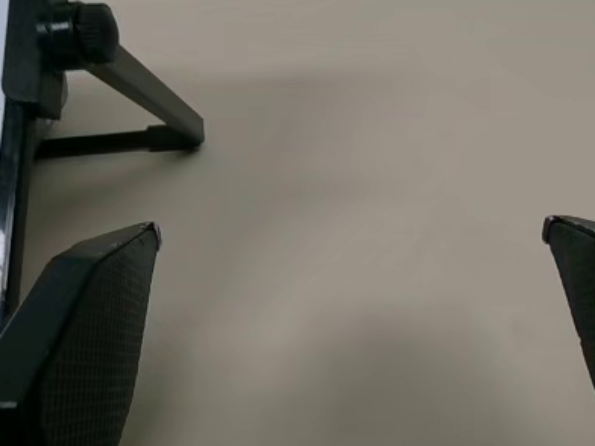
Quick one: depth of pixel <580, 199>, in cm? Maybe 20.4 cm.
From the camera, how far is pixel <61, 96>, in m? It's roughly 0.131 m from the lens.
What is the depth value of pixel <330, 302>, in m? Around 0.180 m.
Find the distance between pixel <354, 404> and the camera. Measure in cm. The depth is 15.5 cm.
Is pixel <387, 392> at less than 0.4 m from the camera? yes
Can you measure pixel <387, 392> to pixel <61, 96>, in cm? About 10.7 cm.
